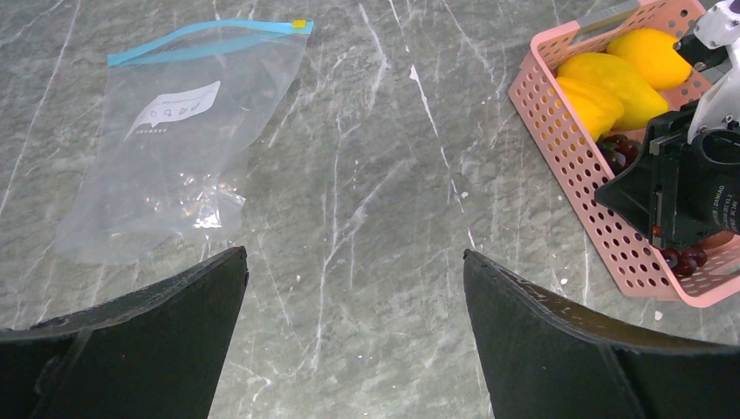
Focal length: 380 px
Q1. Which way should the pink basket at (643, 275) slide to reach the farther side edge of the photo, right or left?
Options: right | left
A1. left

Q2. If this photo were rotated 180 degrees, which side would the pink basket at (643, 275) be on, left or right?
Options: left | right
A2. left

Q3. If the gripper swept sideways toward the yellow pepper at (597, 105), which of its sides, left or right, would the gripper reach first, as seen from the camera?
Options: left | right
A3. left

